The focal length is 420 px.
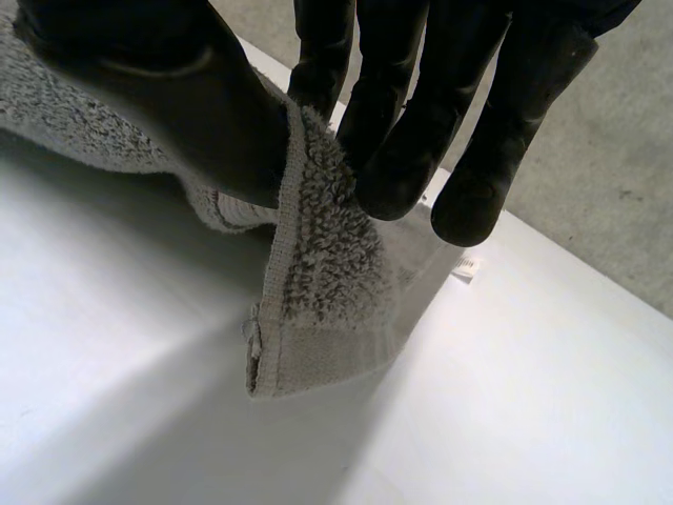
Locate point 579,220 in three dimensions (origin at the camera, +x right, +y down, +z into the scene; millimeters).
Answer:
(357, -41, 594)

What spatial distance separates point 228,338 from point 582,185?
571 mm

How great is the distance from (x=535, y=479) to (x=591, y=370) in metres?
0.17

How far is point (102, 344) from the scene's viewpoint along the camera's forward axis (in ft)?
0.54

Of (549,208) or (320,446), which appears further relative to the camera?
(549,208)

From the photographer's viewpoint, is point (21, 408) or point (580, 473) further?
point (580, 473)

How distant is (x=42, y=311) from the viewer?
166 mm

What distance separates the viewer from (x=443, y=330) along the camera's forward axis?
0.29m

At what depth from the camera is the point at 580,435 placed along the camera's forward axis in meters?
0.27

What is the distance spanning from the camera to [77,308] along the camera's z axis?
0.17m

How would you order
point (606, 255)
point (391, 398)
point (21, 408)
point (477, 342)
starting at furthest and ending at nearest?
point (606, 255)
point (477, 342)
point (391, 398)
point (21, 408)

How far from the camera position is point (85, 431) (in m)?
0.14

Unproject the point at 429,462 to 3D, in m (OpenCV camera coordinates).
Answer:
(0.046, 0.101, 0.195)

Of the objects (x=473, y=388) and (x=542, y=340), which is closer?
(x=473, y=388)

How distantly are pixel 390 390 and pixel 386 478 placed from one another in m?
0.05

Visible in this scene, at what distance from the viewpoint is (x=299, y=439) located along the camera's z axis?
6.83 inches

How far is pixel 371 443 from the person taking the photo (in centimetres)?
18.8

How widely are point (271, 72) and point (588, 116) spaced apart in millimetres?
469

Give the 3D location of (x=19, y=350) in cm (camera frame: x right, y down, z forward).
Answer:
(-11.5, 3.7, 15.1)

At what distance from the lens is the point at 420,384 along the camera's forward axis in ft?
0.76

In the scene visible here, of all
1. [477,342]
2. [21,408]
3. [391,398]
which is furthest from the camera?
[477,342]

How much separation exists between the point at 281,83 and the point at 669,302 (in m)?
0.64
